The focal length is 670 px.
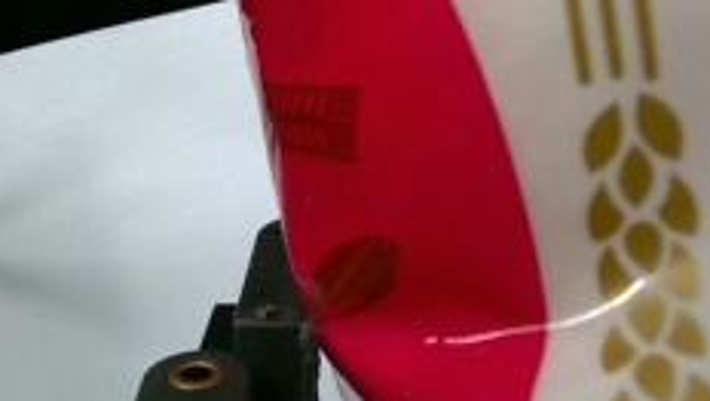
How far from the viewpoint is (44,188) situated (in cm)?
25.8

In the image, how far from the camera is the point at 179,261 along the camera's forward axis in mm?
224

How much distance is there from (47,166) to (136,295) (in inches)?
3.56

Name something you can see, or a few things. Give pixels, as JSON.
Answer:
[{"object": "glossy red film", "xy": [399, 188]}]

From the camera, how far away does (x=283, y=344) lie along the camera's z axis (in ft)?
0.270

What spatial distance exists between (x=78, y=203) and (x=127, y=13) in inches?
25.58

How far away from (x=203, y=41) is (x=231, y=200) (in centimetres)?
13.1

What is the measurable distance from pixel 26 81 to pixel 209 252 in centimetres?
16.3

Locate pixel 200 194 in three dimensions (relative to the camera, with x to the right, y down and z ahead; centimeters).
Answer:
(-5.9, -0.2, 25.2)

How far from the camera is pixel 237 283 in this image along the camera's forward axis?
0.216 m

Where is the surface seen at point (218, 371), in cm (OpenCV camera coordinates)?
(-1.6, 2.0, 7.5)

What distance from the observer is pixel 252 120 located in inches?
11.41

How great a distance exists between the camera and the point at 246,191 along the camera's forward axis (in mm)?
253

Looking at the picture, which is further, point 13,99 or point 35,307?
point 13,99

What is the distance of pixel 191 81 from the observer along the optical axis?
316mm

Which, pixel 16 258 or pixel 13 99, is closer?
pixel 16 258

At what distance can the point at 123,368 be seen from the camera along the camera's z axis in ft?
0.626
